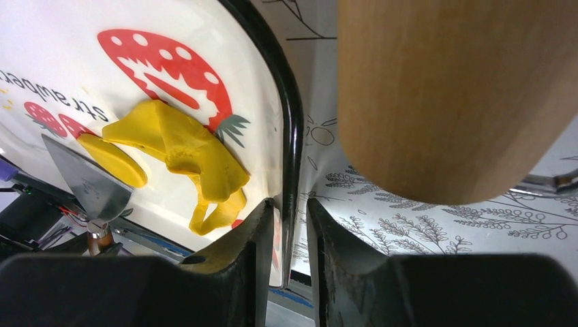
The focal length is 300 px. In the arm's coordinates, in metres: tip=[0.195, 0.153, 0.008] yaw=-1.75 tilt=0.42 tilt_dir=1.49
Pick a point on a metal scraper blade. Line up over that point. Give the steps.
Metal scraper blade: at (103, 194)
Where the gripper would land: (290, 203)
Error right in the image: about -0.195 m
Error up in the image: about -0.106 m, after correcting for the viewing angle (in raw pixels, the point is above the landing spot)
Image right, in the arm's axes = (cos(yaw), sin(yaw)) = (cos(-1.75), sin(-1.75)) = (-0.178, -0.984)
Image up, in the arm's axes = (-sin(yaw), cos(yaw)) = (0.984, -0.178)
Move = error right * image right + error up * image up = -0.195 * (-0.178, -0.984) + (-0.106) * (0.984, -0.178) = (-0.070, 0.211) m
Goal = tip + move = (0.195, 0.153) + (-0.070, 0.211) = (0.125, 0.364) m
Distance to move = sqrt((-0.070)^2 + 0.211^2) = 0.222 m
Lined up before moving (within 0.02 m)? 0.222 >= 0.02, so no
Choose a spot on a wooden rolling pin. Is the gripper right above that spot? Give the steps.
Wooden rolling pin: at (458, 78)
Where the gripper would land: (290, 203)
Error right in the image: about 0.039 m
Error up in the image: about 0.108 m
Image right, in the arm's axes = (cos(yaw), sin(yaw)) = (cos(-1.75), sin(-1.75)) = (-0.178, -0.984)
Image up, in the arm's axes = (-sin(yaw), cos(yaw)) = (0.984, -0.178)
Move = error right * image right + error up * image up = 0.039 * (-0.178, -0.984) + 0.108 * (0.984, -0.178) = (0.099, -0.058) m
Goal = tip + move = (0.195, 0.153) + (0.099, -0.058) = (0.294, 0.095) m
Distance to move = sqrt(0.099^2 + (-0.058)^2) = 0.115 m
Lined up (within 0.02 m)? 0.115 >= 0.02, so no
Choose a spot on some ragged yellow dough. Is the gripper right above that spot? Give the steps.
Ragged yellow dough: at (109, 156)
Where the gripper would land: (290, 203)
Error right in the image: about -0.133 m
Error up in the image: about -0.022 m, after correcting for the viewing angle (in raw pixels, the point is above the landing spot)
Image right, in the arm's axes = (cos(yaw), sin(yaw)) = (cos(-1.75), sin(-1.75)) = (-0.178, -0.984)
Image up, in the arm's axes = (-sin(yaw), cos(yaw)) = (0.984, -0.178)
Move = error right * image right + error up * image up = -0.133 * (-0.178, -0.984) + (-0.022) * (0.984, -0.178) = (0.002, 0.135) m
Goal = tip + move = (0.195, 0.153) + (0.002, 0.135) = (0.197, 0.288) m
Distance to move = sqrt(0.002^2 + 0.135^2) = 0.135 m
Lined up (within 0.02 m)? 0.135 >= 0.02, so no
